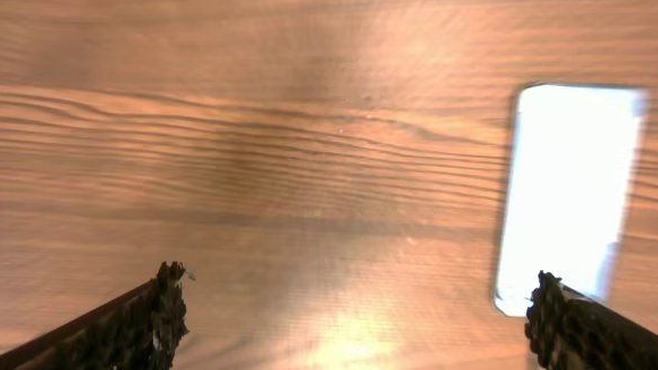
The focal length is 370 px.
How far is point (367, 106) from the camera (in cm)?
23.7
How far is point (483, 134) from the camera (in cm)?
24.4
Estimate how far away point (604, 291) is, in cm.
27.1
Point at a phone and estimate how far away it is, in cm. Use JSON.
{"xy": [579, 120], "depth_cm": 23.9}
